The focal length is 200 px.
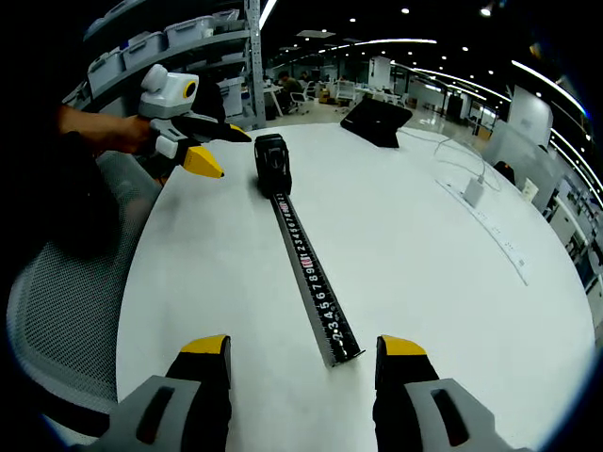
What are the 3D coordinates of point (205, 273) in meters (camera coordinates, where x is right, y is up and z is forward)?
(-0.108, -0.037, 0.200)

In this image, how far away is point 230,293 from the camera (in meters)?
0.184

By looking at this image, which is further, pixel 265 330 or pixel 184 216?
pixel 184 216

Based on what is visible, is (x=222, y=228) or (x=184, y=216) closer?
(x=222, y=228)

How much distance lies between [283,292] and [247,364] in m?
0.077

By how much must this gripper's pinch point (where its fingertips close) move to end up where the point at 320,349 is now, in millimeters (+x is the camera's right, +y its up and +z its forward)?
(10, -30, 23)

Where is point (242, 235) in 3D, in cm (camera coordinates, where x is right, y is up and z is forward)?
(-7.6, 0.5, 23.9)

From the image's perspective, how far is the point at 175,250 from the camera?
22.3 cm

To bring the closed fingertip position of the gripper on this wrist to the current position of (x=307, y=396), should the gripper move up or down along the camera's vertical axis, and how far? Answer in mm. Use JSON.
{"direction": "down", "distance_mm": 61}

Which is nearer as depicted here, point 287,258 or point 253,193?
point 287,258

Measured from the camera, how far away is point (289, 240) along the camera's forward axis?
0.719 feet

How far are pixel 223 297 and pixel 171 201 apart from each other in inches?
9.41

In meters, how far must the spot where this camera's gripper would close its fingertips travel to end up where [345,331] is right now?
0.038

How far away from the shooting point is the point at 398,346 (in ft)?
0.266

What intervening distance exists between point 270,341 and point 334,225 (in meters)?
0.158

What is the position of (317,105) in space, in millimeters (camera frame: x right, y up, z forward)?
(357, 3386, 4212)

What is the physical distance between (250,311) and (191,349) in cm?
9.4

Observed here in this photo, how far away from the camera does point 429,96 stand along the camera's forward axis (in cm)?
348.2

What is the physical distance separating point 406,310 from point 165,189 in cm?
46.5

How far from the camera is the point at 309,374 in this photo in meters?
0.134

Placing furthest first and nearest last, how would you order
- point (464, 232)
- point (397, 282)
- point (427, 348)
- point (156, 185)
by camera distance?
point (156, 185) > point (464, 232) > point (397, 282) > point (427, 348)

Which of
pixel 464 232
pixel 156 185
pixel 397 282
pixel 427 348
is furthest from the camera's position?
pixel 156 185

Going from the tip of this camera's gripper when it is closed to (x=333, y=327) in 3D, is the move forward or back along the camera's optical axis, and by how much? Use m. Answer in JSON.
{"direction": "forward", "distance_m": 0.024}

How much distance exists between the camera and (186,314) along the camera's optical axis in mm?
164

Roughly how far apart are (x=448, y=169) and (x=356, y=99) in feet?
15.634

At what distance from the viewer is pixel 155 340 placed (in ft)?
0.460

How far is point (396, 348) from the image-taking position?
3.12 inches
